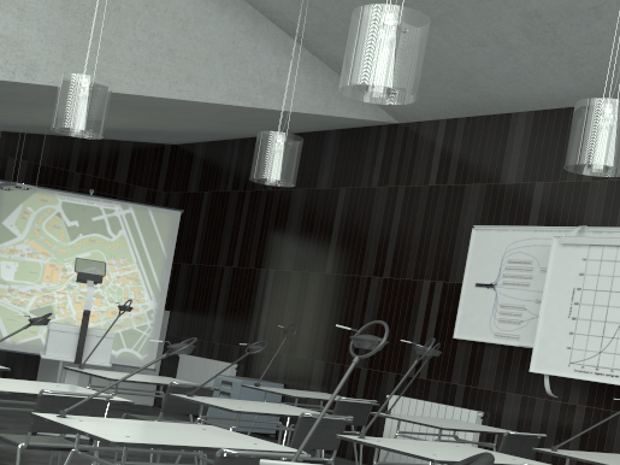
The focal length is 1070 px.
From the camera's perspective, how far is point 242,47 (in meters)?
9.25

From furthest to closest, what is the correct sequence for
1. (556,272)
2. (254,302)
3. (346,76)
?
(254,302) > (556,272) > (346,76)

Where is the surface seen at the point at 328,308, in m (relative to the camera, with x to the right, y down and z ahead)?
(0.18, 0.76, 10.64)

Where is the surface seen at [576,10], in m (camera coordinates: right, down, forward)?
(1.83, -1.52, 7.61)

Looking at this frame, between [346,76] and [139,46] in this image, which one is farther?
[139,46]

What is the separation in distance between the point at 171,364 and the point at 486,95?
5.34 meters

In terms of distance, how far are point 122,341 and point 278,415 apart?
587cm

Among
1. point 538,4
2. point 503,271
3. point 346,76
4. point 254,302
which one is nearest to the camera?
point 346,76

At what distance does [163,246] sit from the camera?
463 inches

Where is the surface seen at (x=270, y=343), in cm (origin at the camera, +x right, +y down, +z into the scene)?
(-42, 118, 1123)

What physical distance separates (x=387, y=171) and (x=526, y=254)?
6.67 ft

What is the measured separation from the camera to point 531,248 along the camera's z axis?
8.81 metres

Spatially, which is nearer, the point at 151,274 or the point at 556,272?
the point at 556,272

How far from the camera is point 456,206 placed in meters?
9.60

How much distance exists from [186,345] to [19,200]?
7.56 meters

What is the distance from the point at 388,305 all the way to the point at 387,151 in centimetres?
154

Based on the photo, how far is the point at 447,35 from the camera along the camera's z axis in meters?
8.56

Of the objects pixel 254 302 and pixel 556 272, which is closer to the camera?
pixel 556 272

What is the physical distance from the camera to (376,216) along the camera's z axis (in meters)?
10.4

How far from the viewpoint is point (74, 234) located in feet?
37.8

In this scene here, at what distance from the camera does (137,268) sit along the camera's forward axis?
1168 centimetres

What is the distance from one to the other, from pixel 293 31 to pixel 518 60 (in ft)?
6.73

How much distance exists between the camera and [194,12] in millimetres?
8951
